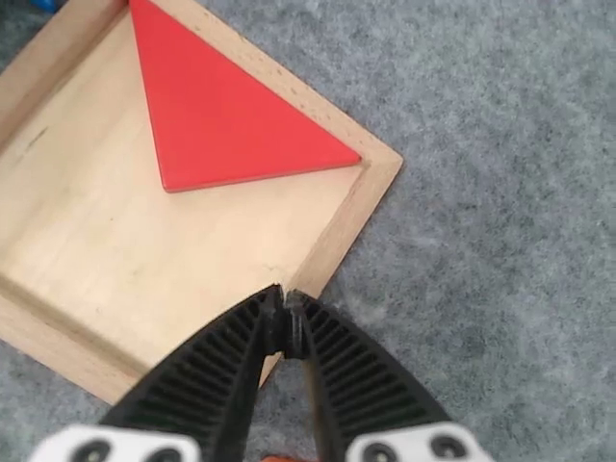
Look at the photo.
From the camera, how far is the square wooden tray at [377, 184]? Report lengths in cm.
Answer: Roughly 15.8 cm
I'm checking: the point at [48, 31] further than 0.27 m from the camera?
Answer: No
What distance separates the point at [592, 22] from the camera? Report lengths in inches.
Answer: Roughly 7.8 in
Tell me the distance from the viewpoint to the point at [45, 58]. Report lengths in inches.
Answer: Roughly 5.4 in
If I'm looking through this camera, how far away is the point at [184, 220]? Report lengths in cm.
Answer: Roughly 14.8 cm
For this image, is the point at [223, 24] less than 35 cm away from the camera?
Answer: Yes
